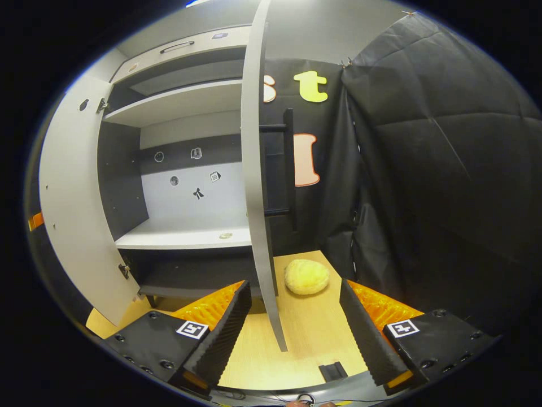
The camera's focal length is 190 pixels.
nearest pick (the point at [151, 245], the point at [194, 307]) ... point at [194, 307]
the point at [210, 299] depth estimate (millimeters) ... 106
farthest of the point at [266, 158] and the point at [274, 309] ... point at [266, 158]
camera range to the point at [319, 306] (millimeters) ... 451
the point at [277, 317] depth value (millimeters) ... 194
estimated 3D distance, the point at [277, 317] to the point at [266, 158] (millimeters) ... 702
